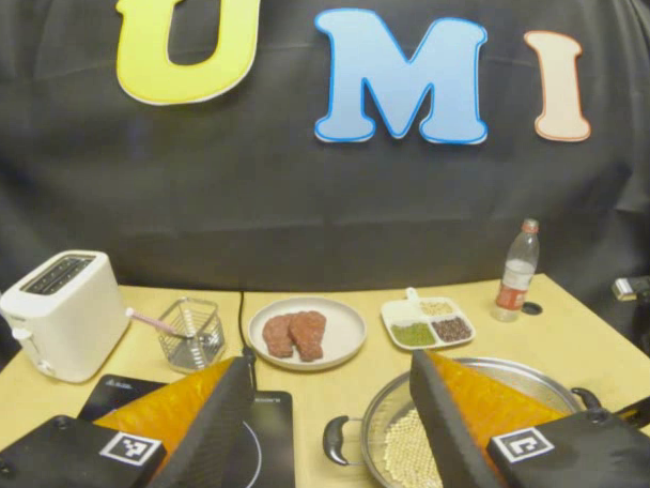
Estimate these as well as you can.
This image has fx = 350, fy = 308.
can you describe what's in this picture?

a two-fingered gripper reaches over a pale table holding a toaster, a wire basket, a plate of meat-like pieces, a sectioned dish, a bottle and a metal pot, with large letters on a dark cloth behind.

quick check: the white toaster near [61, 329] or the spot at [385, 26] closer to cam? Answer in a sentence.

The nearer one is the white toaster near [61, 329].

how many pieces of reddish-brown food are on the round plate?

there are two pieces on the plate.

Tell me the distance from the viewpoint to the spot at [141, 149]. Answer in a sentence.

Its depth is about 604 mm.

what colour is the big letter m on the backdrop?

the letter m is blue.

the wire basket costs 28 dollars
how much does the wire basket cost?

28 dollars

